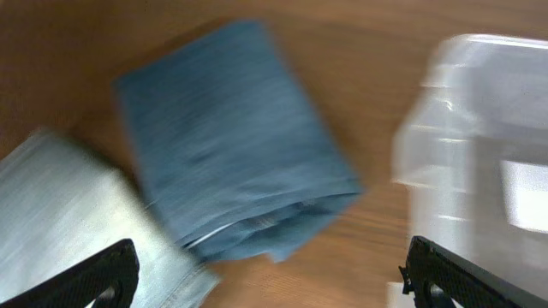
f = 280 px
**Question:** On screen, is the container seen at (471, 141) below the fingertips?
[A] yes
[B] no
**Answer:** [B] no

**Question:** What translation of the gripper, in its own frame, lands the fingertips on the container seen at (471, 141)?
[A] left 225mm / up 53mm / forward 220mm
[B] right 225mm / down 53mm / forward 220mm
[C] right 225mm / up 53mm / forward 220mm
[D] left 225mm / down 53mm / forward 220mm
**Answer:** [B] right 225mm / down 53mm / forward 220mm

